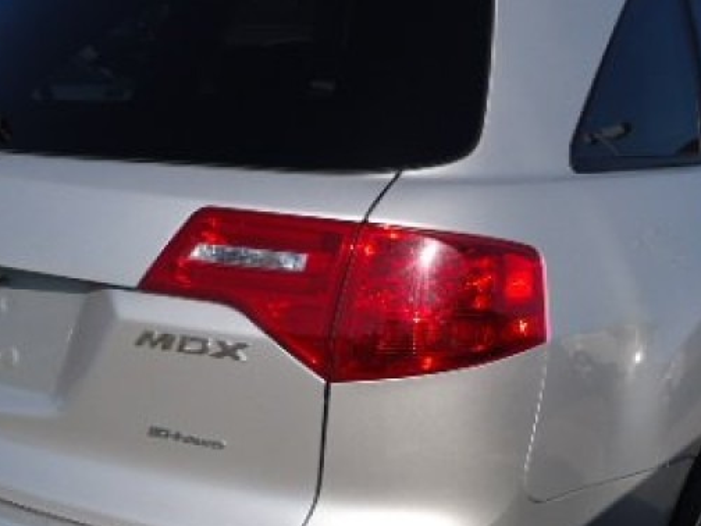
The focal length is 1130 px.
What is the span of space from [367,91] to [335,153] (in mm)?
146

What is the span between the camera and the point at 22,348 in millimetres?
2065

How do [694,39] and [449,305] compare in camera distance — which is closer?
[449,305]

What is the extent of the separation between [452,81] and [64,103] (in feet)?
2.54

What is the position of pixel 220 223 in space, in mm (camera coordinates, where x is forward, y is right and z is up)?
(1839, -211, 64)

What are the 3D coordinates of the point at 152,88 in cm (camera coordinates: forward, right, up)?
(213, -37, 33)

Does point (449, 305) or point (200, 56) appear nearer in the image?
point (449, 305)

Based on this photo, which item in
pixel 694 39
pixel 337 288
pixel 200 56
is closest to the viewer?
pixel 337 288

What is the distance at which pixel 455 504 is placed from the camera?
5.86ft

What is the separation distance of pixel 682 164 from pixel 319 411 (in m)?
1.09

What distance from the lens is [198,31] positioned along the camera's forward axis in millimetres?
2180

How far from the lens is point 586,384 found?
1.92m

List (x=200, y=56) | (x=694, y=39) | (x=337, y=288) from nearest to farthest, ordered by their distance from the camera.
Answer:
1. (x=337, y=288)
2. (x=200, y=56)
3. (x=694, y=39)

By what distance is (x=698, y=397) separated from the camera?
2212 mm

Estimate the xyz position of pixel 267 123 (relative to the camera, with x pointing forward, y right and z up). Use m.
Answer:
(1.98, -0.14, 0.24)

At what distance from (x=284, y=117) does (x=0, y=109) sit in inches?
26.4

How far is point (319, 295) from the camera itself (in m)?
1.78

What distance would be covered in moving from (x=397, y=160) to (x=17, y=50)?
100 cm

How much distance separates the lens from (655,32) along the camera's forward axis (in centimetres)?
246

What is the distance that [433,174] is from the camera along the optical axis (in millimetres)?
1853

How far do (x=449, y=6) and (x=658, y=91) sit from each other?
0.63 metres

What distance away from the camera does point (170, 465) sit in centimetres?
190
